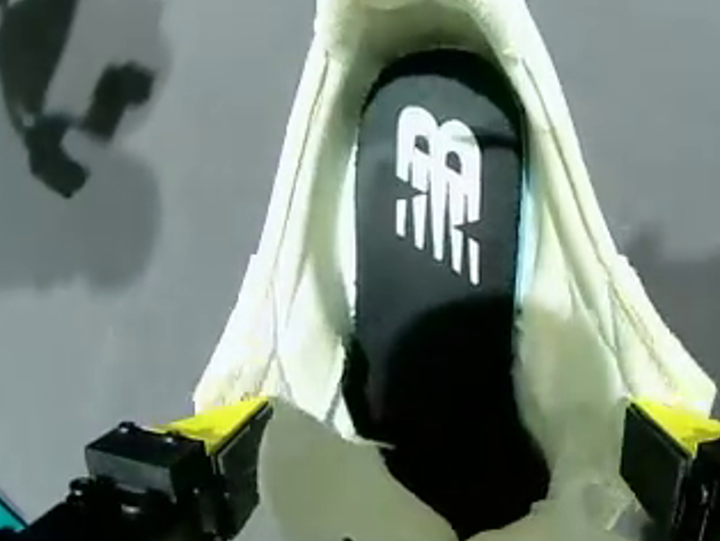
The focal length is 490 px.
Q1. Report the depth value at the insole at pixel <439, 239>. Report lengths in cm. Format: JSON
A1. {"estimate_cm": 16.8}

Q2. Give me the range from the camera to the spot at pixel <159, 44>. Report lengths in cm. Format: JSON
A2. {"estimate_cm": 24.6}

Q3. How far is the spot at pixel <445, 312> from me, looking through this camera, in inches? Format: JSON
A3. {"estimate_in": 6.6}

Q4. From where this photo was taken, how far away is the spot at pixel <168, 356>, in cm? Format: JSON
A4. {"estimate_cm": 23.3}

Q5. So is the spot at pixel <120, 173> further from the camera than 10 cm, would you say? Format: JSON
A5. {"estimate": true}

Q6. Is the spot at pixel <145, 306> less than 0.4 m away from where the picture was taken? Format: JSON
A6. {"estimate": true}

